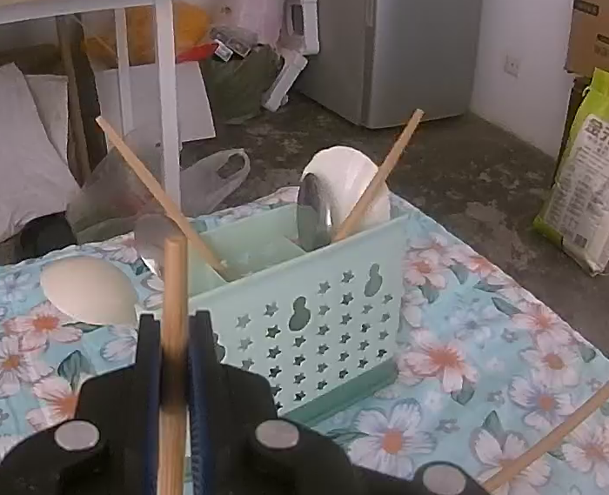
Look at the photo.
> closest to cam between the spot at <594, 5> and the floral cloth at <512, 357>? Tell me briefly.
The closer one is the floral cloth at <512, 357>.
> Do you think the white bowl at <346, 168> or the rice bag at <599, 175> is closer to the camera? Tell me briefly.
The white bowl is nearer the lens.
> What distance is the mint-green utensil basket at <321, 323> from the camera at? Round it. Tell me briefly.
About 0.3 metres.
> What distance is the spot at <69, 52> from the camera at? Round it. Tell me briefly.
Estimated at 1.4 metres.
> Estimate the distance between the camera and the spot at <241, 127>. Round it. Tell me briefly.
It's 2.1 metres away.
